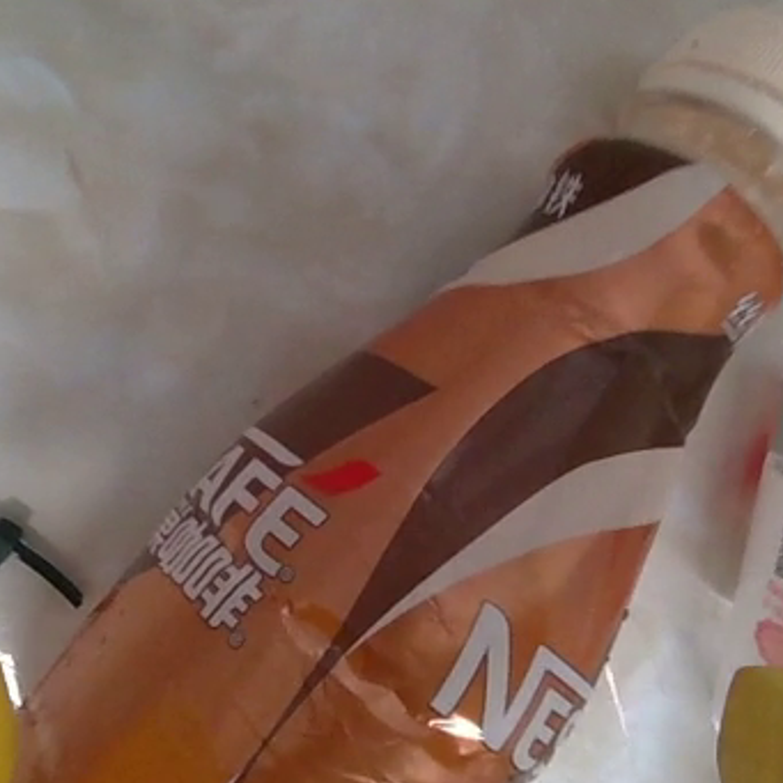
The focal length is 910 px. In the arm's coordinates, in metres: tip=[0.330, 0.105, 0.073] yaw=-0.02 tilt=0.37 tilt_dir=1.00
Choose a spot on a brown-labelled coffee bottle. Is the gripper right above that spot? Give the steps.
Brown-labelled coffee bottle: pixel (400, 577)
Going straight down, the gripper lands at: (367, 703)
Gap right in the image ~ 0.004 m
Gap up in the image ~ 0.012 m
Image right, in the arm's axes = (cos(yaw), sin(yaw)) = (cos(-0.02), sin(-0.02)) = (1.000, -0.020)
Image up, in the arm's axes = (-sin(yaw), cos(yaw)) = (0.020, 1.000)
Move = gap right * image right + gap up * image up = 0.004 * (1.000, -0.020) + 0.012 * (0.020, 1.000) = (0.004, 0.012) m
Target = tip + move = (0.330, 0.105) + (0.004, 0.012) = (0.334, 0.117) m
Distance to move = sqrt(0.004**2 + 0.012**2) = 0.013 m
Lined up (within 0.02 m)? 0.013 < 0.02, so yes
